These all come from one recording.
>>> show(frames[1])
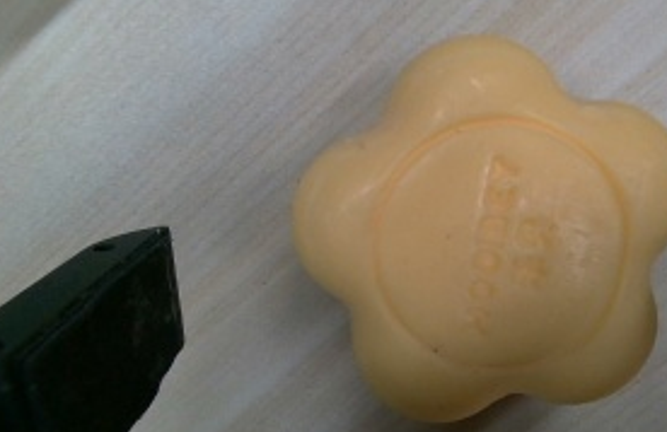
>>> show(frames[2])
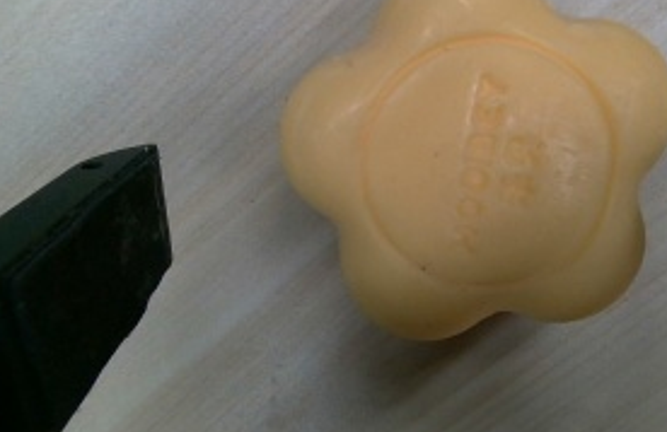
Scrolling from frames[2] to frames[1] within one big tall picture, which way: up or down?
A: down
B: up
B
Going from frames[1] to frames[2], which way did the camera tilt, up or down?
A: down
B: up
A
